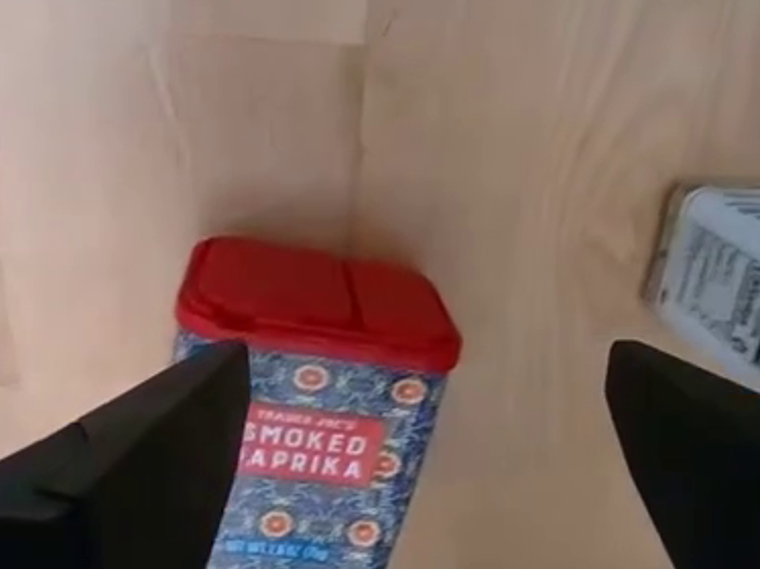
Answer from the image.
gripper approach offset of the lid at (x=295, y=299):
44 mm.
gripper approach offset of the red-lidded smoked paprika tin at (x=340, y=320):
37 mm.
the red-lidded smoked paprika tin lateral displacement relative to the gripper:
Left by 17 mm.
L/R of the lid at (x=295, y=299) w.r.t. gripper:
Left.
